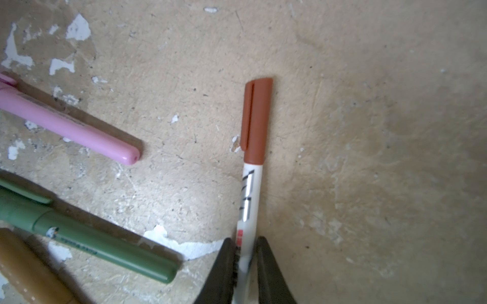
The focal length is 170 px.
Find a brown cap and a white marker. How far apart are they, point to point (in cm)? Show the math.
Brown cap: at (257, 119), depth ≈ 8.7 cm
White marker: at (247, 206), depth ≈ 8.8 cm
Gap across the image ≈ 4.2 cm
Depth gap = 8.8 - 8.7 = 0.1 cm
Distance = sqrt(gap across the image^2 + depth gap^2) = sqrt(4.2^2 + 0.1^2) = 4.2 cm
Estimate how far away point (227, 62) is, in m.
0.10
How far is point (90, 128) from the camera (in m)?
0.09
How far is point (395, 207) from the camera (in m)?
0.09
